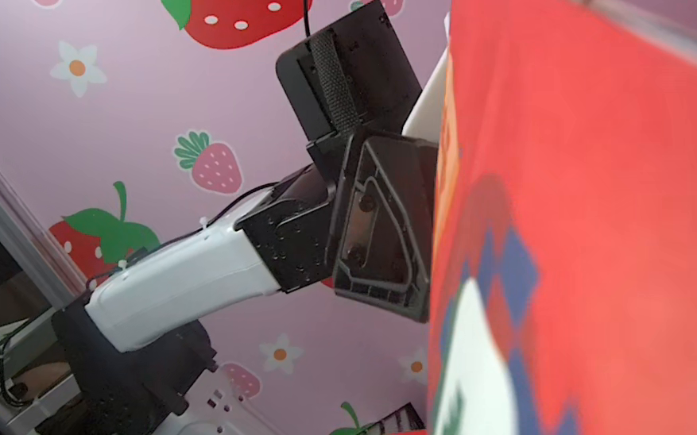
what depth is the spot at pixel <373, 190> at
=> It's roughly 23.8cm from the lens.
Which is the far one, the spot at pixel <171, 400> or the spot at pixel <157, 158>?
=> The spot at pixel <157, 158> is farther.
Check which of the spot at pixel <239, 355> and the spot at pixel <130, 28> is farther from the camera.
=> It's the spot at pixel <239, 355>.
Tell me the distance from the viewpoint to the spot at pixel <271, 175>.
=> 76.4cm or so.
